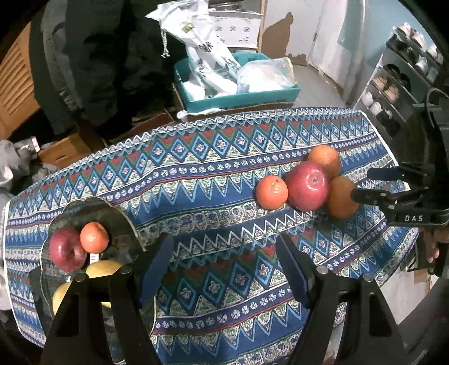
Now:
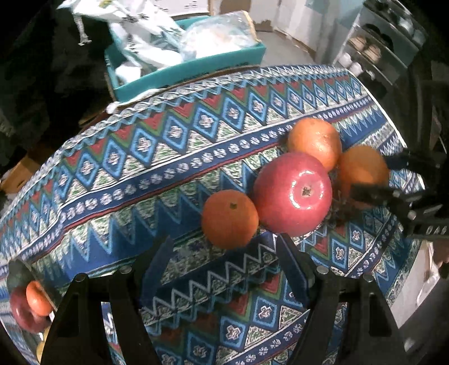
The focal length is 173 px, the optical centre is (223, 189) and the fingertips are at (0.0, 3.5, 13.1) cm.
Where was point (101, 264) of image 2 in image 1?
[184, 207]
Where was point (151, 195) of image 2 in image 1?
[225, 174]
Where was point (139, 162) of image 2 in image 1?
[217, 154]
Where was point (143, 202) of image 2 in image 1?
[219, 177]
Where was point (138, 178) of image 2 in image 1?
[216, 163]
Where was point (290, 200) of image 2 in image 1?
[306, 183]
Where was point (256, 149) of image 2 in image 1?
[288, 160]
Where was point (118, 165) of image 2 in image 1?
[203, 152]
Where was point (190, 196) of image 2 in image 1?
[248, 179]
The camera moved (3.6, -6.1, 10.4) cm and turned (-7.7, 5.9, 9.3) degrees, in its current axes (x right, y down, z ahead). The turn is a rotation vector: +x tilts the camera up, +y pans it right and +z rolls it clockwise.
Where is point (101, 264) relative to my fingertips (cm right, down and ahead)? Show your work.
In image 1: (184, 207)
Lens distortion: too large to triangulate
Depth: about 11.4 cm
Right of the camera: about -10.8 cm
Down from the camera: about 6.7 cm
From the fingertips = (right, down, depth) - fingertips = (-10.8, 6.7, 11.4) - (0.0, 3.5, 13.1) = (-10.8, 3.2, -1.7) cm
Between the fingers? no
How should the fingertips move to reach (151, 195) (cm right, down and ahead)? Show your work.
In image 1: (225, 174)
Lens distortion: small
With the camera's turn undone = (225, 174) rotated by (7.7, -5.9, -9.3) degrees = (203, 151)
Shift in x = 203 - 151 = 52 px
Pixels from centre = 203 - 223 = -20 px
Depth = (focal length * move right - pixels from centre * move ahead) / shift = (173 * 3.6 - (-20) * 10.4) / 52 = (622.8 - (-208)) / 52 = 830.8 / 52 = 16.0 cm
Right of the camera: about -7.1 cm
Down from the camera: about 0.6 cm
From the fingertips = (right, down, depth) - fingertips = (-7.1, 0.6, 16.0) - (0.0, 3.5, 13.1) = (-7.1, -2.9, 2.9) cm
Between the fingers? no
